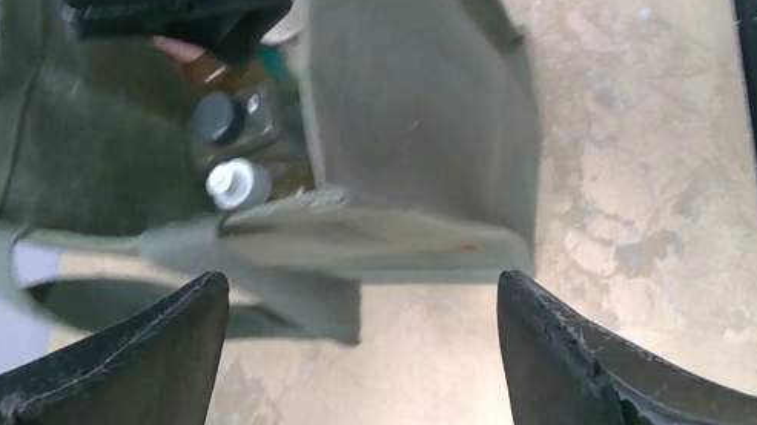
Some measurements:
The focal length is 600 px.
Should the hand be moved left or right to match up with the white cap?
Left
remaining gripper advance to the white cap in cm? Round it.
16 cm
